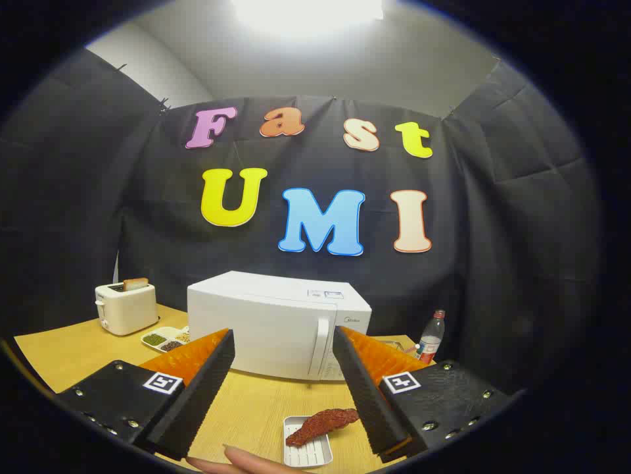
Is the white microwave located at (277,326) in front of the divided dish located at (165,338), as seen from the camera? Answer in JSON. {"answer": true}
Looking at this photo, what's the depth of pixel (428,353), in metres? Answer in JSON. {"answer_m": 0.414}
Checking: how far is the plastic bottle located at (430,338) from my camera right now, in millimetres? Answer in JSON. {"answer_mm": 428}
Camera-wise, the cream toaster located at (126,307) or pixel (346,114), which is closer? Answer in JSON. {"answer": "cream toaster located at (126,307)"}
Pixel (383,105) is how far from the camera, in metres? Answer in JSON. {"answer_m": 0.992}
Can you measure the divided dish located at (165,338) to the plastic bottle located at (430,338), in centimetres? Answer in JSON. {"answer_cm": 73.3}
